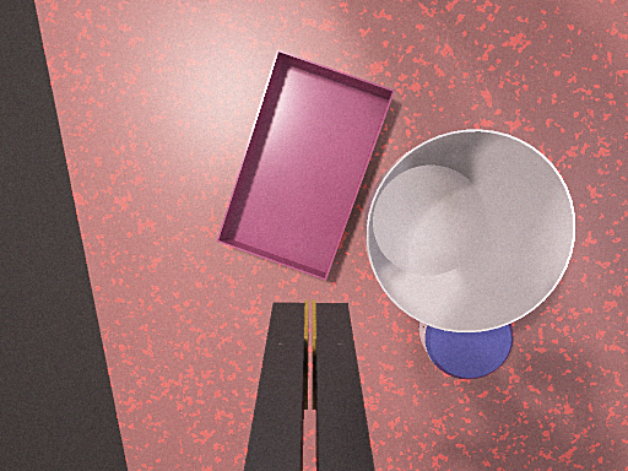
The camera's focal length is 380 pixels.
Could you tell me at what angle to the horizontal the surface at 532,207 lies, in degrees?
86 degrees
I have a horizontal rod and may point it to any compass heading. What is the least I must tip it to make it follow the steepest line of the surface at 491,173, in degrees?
79 degrees
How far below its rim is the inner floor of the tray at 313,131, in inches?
1.0 inches
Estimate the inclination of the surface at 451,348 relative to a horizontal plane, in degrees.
0 degrees
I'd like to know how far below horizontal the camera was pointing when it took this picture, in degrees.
83 degrees
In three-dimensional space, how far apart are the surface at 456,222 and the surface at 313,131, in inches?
6.8 inches
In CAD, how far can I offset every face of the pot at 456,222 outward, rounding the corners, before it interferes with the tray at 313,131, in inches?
0.6 inches
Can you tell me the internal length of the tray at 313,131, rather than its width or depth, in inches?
7.4 inches
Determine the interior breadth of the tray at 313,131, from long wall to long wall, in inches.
4.4 inches
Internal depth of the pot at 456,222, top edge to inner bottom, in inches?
4.6 inches
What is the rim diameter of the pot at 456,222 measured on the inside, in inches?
5.6 inches
